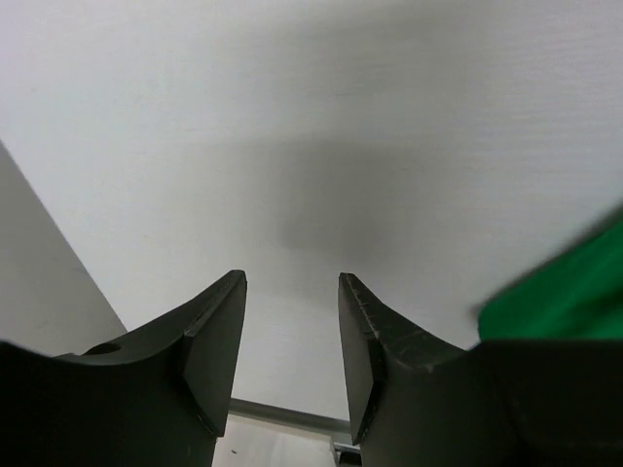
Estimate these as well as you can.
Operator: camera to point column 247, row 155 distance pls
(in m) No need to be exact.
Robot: 0.17 metres
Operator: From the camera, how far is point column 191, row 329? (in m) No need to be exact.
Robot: 0.09 metres
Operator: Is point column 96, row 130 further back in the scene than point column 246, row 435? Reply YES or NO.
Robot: NO
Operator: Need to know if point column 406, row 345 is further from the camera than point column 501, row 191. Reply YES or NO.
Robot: NO
